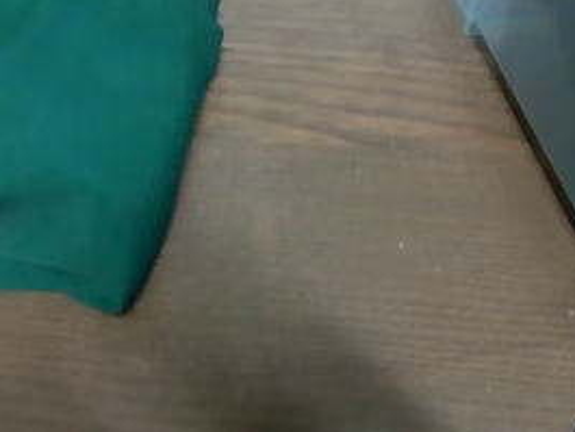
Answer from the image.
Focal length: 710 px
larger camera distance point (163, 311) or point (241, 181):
Point (241, 181)
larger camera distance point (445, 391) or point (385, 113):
Point (385, 113)
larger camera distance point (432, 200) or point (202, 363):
Point (432, 200)
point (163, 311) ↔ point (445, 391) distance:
10.1 cm
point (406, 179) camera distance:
30.5 cm
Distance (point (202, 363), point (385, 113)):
15.2 cm
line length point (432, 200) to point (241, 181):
7.9 cm
